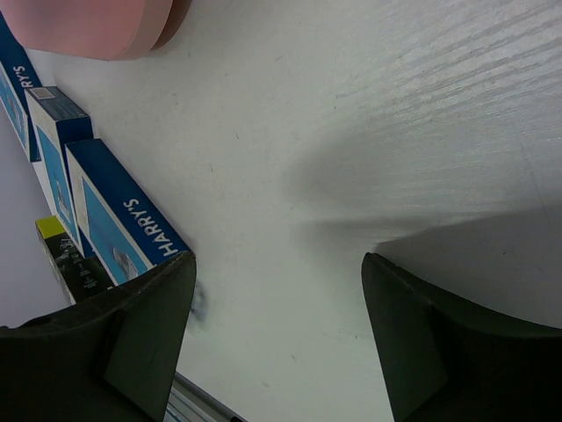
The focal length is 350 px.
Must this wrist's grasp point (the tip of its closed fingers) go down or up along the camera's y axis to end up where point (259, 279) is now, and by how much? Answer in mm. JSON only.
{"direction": "down", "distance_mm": 25}

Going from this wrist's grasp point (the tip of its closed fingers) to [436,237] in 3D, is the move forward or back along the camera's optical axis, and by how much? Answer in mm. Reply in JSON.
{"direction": "back", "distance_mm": 25}

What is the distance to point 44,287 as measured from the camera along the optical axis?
77.2 centimetres

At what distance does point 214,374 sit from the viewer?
1.071ft

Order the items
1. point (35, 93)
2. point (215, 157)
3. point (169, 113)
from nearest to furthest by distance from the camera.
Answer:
point (215, 157) < point (169, 113) < point (35, 93)

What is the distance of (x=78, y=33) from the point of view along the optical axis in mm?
242

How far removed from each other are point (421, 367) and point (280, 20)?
5.44 inches

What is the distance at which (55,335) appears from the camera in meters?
0.058

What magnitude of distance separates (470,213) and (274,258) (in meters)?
0.113

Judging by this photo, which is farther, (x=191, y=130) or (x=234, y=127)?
(x=191, y=130)

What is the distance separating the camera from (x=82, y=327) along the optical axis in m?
0.067

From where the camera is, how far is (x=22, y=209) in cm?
75.3

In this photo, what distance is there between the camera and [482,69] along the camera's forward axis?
9.8cm

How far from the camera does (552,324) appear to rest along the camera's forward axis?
0.345ft

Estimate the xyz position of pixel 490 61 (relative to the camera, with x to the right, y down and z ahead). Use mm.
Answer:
(60, -42, 96)

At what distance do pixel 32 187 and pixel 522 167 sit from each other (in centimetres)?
91.3

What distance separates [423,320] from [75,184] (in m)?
0.375

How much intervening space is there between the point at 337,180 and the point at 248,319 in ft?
0.458

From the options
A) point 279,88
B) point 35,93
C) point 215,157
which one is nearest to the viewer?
point 279,88

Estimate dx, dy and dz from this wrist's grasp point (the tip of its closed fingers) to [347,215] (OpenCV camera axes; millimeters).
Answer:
(33, -16, 2)

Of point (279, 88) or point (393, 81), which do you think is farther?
point (279, 88)

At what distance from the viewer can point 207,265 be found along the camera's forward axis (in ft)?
0.878

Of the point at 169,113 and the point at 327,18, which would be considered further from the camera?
the point at 169,113

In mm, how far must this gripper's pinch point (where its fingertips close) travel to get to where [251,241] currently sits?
64

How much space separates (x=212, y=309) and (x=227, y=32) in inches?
8.20

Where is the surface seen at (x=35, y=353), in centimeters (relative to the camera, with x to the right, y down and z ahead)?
(-3.8, 2.3, 5.3)

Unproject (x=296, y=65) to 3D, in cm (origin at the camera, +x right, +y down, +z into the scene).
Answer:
(0.7, -6.2, 14.7)
